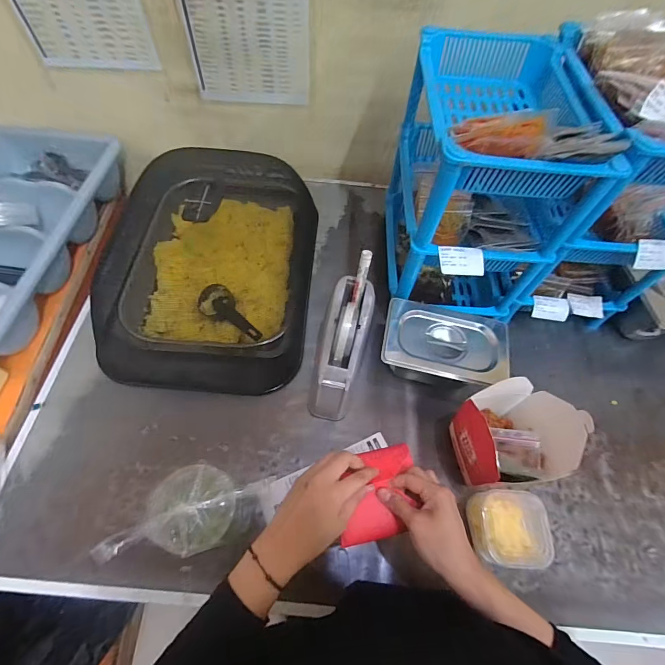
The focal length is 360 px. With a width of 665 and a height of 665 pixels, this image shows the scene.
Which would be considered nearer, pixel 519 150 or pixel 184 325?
pixel 519 150

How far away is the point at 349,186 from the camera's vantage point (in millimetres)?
816

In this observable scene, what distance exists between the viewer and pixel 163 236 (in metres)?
0.669

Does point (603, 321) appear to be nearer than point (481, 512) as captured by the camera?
No

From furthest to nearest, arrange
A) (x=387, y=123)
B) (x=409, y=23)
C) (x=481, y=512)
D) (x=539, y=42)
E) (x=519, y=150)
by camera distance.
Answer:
(x=387, y=123)
(x=409, y=23)
(x=539, y=42)
(x=481, y=512)
(x=519, y=150)

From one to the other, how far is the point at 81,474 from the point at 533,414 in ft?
2.000

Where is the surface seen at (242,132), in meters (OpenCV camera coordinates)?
(-0.186, -0.413, 0.754)

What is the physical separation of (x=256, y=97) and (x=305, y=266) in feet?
1.113

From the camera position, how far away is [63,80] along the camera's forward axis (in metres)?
0.670

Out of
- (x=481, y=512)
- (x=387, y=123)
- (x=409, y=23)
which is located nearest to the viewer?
(x=481, y=512)

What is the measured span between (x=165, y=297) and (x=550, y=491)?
659mm

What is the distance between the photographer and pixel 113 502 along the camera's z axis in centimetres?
47.8

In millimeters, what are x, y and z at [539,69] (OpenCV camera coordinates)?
(285, -361, 501)

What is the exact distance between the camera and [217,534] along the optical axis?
38.8cm

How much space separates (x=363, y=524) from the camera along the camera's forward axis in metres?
0.383

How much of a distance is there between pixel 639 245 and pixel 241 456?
60.8cm

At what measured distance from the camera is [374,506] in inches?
15.19

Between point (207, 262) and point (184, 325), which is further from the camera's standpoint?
point (207, 262)

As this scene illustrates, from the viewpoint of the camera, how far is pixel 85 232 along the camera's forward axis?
2.279ft

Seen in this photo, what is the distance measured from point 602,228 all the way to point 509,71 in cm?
26.6

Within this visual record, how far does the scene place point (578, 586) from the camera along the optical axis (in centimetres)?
45.9

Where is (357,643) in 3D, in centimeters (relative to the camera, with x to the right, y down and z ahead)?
(2.5, 30.8, 36.1)

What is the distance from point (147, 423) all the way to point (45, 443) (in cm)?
13.7
